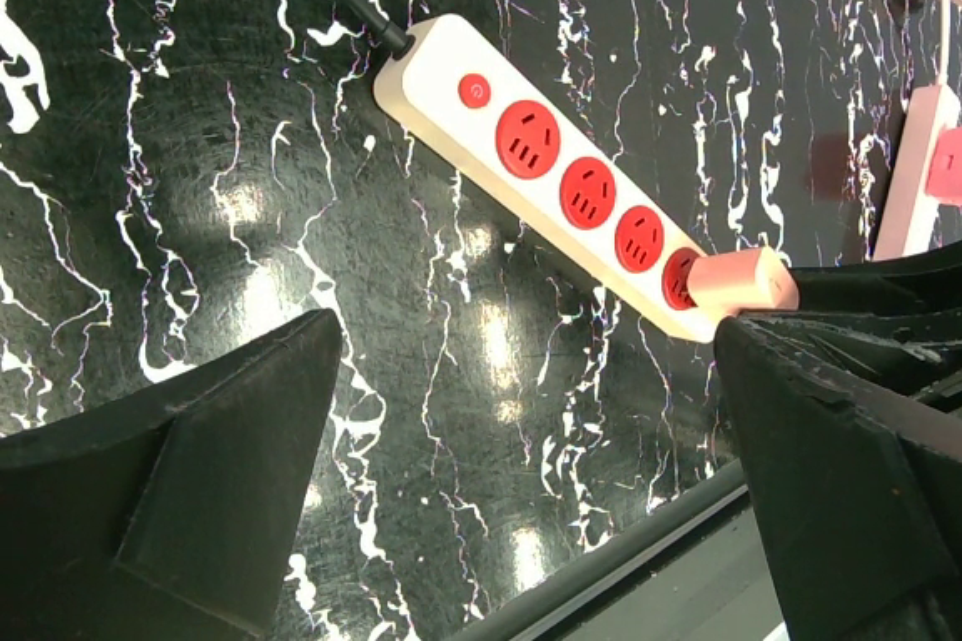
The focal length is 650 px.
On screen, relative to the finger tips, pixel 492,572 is lower.
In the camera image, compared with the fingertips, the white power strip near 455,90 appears higher.
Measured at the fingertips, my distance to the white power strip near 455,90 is 15.9 centimetres.
